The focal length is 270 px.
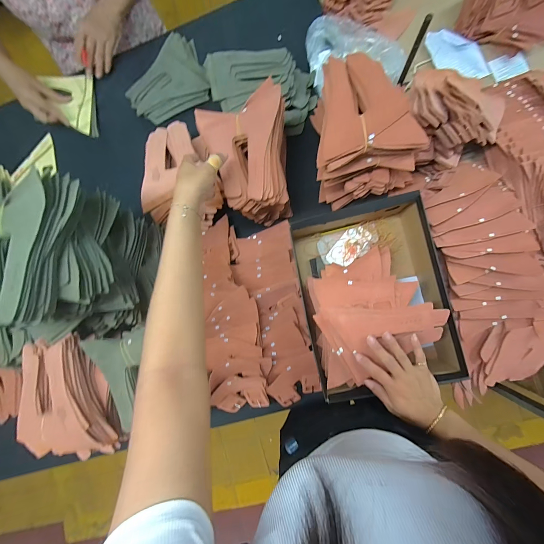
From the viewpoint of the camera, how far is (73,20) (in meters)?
0.681

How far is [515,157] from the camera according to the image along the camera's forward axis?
20.76 inches

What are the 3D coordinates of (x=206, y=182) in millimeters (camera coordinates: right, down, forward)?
(-94, -128, 380)

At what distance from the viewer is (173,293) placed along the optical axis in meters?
0.323

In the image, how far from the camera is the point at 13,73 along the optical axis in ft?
2.026

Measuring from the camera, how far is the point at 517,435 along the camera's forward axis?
118.4cm

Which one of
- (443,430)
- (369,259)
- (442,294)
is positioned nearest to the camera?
(443,430)

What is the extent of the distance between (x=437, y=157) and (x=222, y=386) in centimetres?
64.3

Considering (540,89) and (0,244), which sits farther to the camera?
(540,89)

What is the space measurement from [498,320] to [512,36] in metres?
0.603

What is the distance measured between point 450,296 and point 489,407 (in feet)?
3.703

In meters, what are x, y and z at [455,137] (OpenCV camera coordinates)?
(0.334, -0.245, 0.484)

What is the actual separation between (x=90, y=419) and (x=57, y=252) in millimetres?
316

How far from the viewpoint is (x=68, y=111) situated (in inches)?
26.70

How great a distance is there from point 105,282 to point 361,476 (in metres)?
0.395

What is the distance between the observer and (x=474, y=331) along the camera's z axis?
0.531 m

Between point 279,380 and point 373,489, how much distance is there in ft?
1.163

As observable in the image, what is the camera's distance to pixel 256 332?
54.6cm

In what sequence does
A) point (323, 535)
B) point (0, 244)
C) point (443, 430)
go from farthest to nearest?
point (443, 430) → point (0, 244) → point (323, 535)

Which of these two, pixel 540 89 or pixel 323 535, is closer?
pixel 323 535

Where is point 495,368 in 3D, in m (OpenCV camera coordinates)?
(0.465, 0.200, 0.556)

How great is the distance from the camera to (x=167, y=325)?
0.304m
